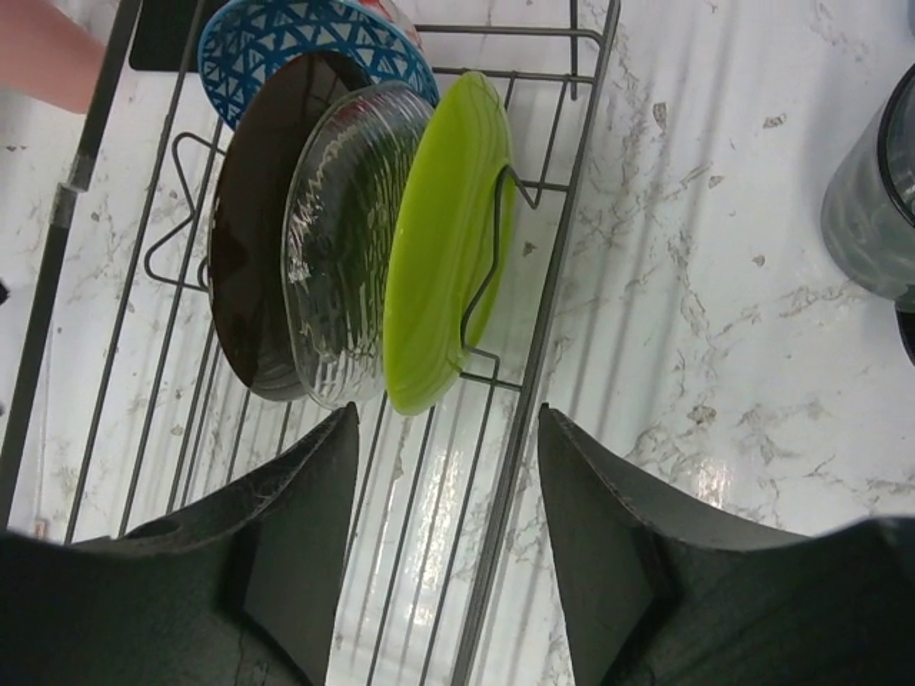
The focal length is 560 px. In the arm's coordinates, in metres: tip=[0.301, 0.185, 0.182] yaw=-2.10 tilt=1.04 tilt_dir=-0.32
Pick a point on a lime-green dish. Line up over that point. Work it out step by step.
Lime-green dish: pixel (443, 235)
Where the gripper would land: (553, 423)
Gap right in the image ≈ -0.015 m
Gap up in the image ≈ 0.065 m
Image right, in the arm's axes = (cos(yaw), sin(yaw)) = (cos(-2.10), sin(-2.10)) = (-0.505, -0.863)
Image up, in the arm's axes = (-sin(yaw), cos(yaw)) = (0.863, -0.505)
Move = gap right × image right + gap up × image up = -0.015 × (-0.505, -0.863) + 0.065 × (0.863, -0.505) = (0.064, -0.020) m
Target = tip + move = (0.301, 0.185) + (0.064, -0.020) = (0.365, 0.165) m
Distance to move = √(0.064² + (-0.020)²) = 0.067 m
Already lined up (within 0.02 m)? 0.067 ≥ 0.02, so no
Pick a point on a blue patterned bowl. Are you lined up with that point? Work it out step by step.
Blue patterned bowl: pixel (252, 36)
Where the gripper would land: (553, 423)
Gap right in the image ≈ -0.112 m
Gap up in the image ≈ 0.178 m
Image right, in the arm's axes = (cos(yaw), sin(yaw)) = (cos(-2.10), sin(-2.10)) = (-0.505, -0.863)
Image up, in the arm's axes = (-sin(yaw), cos(yaw)) = (0.863, -0.505)
Move = gap right × image right + gap up × image up = -0.112 × (-0.505, -0.863) + 0.178 × (0.863, -0.505) = (0.210, 0.007) m
Target = tip + move = (0.301, 0.185) + (0.210, 0.007) = (0.511, 0.192) m
Distance to move = √(0.210² + 0.007²) = 0.210 m
Lined up (within 0.02 m)? 0.210 ≥ 0.02, so no
